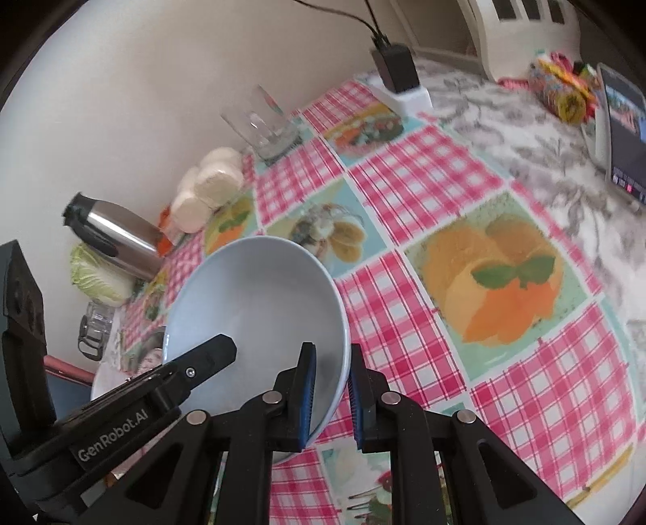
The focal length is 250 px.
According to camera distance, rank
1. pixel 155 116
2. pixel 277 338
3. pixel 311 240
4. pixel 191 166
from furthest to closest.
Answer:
pixel 191 166
pixel 155 116
pixel 311 240
pixel 277 338

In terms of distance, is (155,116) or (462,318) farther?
(155,116)

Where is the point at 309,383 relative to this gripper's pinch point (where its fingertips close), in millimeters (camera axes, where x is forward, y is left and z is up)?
(-42, 8, 0)

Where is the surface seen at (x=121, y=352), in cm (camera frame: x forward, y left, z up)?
(44.8, 51.9, -17.2)

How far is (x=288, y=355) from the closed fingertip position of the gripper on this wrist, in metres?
0.026

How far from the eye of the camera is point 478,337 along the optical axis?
143 mm

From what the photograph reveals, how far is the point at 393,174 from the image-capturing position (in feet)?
0.754

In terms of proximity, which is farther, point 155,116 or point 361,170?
point 155,116

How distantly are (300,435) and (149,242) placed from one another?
0.545 m

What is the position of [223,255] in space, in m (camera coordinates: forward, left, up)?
(0.142, 0.063, 0.018)

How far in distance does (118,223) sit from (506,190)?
623mm

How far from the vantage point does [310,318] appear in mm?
130

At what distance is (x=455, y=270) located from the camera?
168mm

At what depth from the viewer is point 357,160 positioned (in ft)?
0.863

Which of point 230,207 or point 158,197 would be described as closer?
point 230,207

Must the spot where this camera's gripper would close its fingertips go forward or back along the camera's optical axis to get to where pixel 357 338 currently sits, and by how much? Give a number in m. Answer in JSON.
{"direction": "forward", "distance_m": 0.058}

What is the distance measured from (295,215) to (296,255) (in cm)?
16.6

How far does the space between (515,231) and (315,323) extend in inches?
6.62

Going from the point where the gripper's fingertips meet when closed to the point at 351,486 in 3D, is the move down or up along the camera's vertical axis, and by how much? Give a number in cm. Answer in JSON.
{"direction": "down", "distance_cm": 11.4}

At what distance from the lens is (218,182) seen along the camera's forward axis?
13.29 inches

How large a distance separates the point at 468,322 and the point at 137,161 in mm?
686

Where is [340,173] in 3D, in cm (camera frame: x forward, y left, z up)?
(26.8, -1.5, 12.9)

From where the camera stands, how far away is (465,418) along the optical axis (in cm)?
6.2

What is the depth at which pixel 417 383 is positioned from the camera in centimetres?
15.3

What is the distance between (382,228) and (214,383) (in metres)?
0.183

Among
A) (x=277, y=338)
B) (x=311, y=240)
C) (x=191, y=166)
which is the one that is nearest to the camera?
(x=277, y=338)

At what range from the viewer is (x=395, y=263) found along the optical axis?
0.640ft
